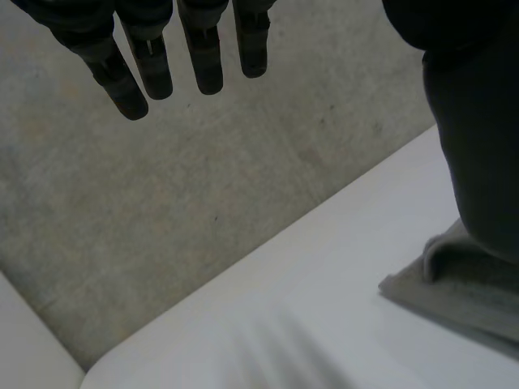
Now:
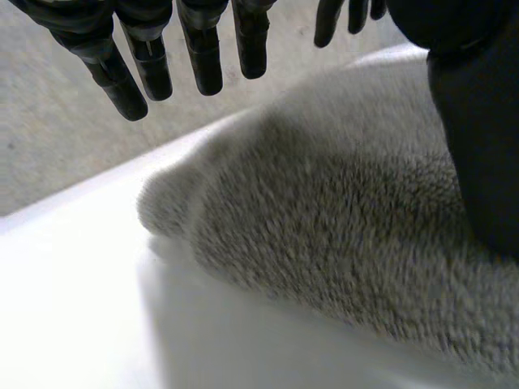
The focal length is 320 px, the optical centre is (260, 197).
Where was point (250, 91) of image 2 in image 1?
[394, 138]
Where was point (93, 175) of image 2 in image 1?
[274, 234]
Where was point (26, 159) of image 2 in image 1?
[226, 227]
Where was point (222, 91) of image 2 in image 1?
[369, 143]
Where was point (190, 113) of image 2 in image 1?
[345, 167]
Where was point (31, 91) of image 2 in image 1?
[227, 172]
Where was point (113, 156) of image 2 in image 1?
[288, 216]
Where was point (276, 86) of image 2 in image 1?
[415, 129]
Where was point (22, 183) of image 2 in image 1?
[224, 248]
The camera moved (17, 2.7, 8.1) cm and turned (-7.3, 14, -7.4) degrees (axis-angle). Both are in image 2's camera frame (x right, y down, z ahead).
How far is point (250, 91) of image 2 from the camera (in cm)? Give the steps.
In image 1: (394, 138)
Lens distortion: small
Corrected for the turn = (394, 138) rotated by (7.3, -14, 7.4) degrees = (320, 113)
Parallax in x = 320 - 250 = 70 px
Pixels from centre = 320 - 260 = 60 px
Depth = (focal length * move right - pixels from centre * move ahead) / parallax = (320 * 17 - 60 * 8.1) / 70 = (5440 - 486) / 70 = 4954 / 70 = 70.8 cm
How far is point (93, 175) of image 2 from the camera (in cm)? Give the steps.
In image 1: (274, 234)
Lens distortion: small
Corrected for the turn = (274, 234) rotated by (7.3, -14, 7.4) degrees = (193, 190)
Parallax in x = 193 - 93 = 100 px
Pixels from centre = 193 - 260 = -67 px
Depth = (focal length * move right - pixels from centre * move ahead) / parallax = (320 * 17 - (-67) * 8.1) / 100 = (5440 - (-542.7)) / 100 = 5982.7 / 100 = 59.8 cm
